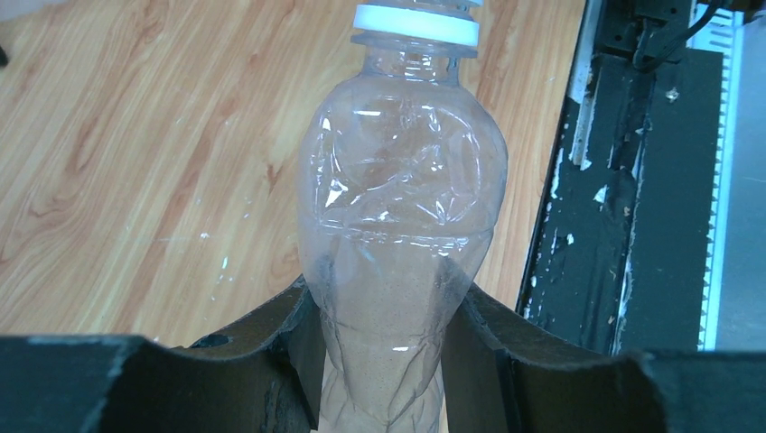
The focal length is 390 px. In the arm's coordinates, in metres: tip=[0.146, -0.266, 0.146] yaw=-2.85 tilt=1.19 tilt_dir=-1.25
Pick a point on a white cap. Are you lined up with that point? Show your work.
White cap: pixel (421, 24)
Where the gripper would land if lowered vertically: (386, 265)
Gap right in the picture ≈ 0.012 m
Gap up in the picture ≈ 0.044 m
Picture right, in the arm's axes = (cos(yaw), sin(yaw)) = (cos(-2.85), sin(-2.85)) = (-0.958, -0.287)
Picture up, in the arm's axes = (-sin(yaw), cos(yaw)) = (0.287, -0.958)
Move = gap right × picture right + gap up × picture up = 0.012 × (-0.958, -0.287) + 0.044 × (0.287, -0.958) = (0.001, -0.046) m
Target = tip + move = (0.146, -0.266) + (0.001, -0.046) = (0.147, -0.312) m
Distance to move = √(0.001² + (-0.046)²) = 0.046 m
Lined up (within 0.02 m)? 0.046 ≥ 0.02, so no
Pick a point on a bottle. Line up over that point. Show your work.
Bottle: pixel (403, 169)
Where the gripper would land if lowered vertically: (386, 265)
Gap right in the picture ≈ 0.007 m
Gap up in the picture ≈ 0.013 m
Picture right, in the arm's axes = (cos(yaw), sin(yaw)) = (cos(-2.85), sin(-2.85)) = (-0.958, -0.287)
Picture up, in the arm's axes = (-sin(yaw), cos(yaw)) = (0.287, -0.958)
Move = gap right × picture right + gap up × picture up = 0.007 × (-0.958, -0.287) + 0.013 × (0.287, -0.958) = (-0.003, -0.014) m
Target = tip + move = (0.146, -0.266) + (-0.003, -0.014) = (0.143, -0.280) m
Distance to move = √((-0.003)² + (-0.014)²) = 0.014 m
Lined up before the move (within 0.02 m)? 0.014 < 0.02, so yes
